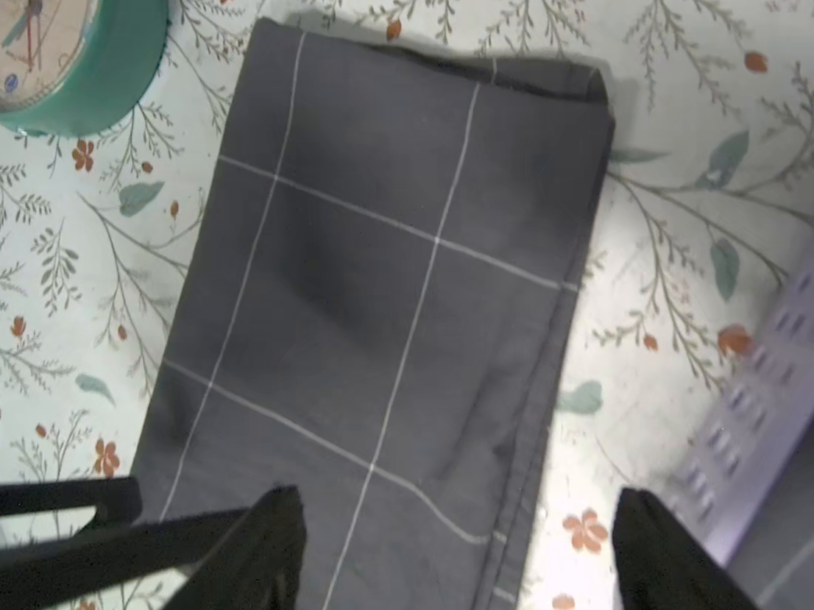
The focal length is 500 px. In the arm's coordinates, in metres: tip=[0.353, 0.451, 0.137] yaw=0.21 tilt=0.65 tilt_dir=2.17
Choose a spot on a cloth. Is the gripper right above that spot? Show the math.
Cloth: pixel (363, 360)
Where the gripper would land: (546, 405)
Gap right in the picture: about -0.083 m
Gap up in the picture: about 0.015 m
Picture right, in the arm's axes = (cos(yaw), sin(yaw)) = (cos(0.21), sin(0.21)) = (0.978, 0.208)
Picture up, in the arm's axes = (-sin(yaw), cos(yaw)) = (-0.208, 0.978)
Move = gap right * picture right + gap up * picture up = -0.083 * (0.978, 0.208) + 0.015 * (-0.208, 0.978) = (-0.084, -0.003) m
Target = tip + move = (0.353, 0.451) + (-0.084, -0.003) = (0.269, 0.448) m
Length of the move = sqrt((-0.084)^2 + (-0.003)^2) = 0.084 m
Lined up (within 0.02 m)? 0.084 >= 0.02, so no
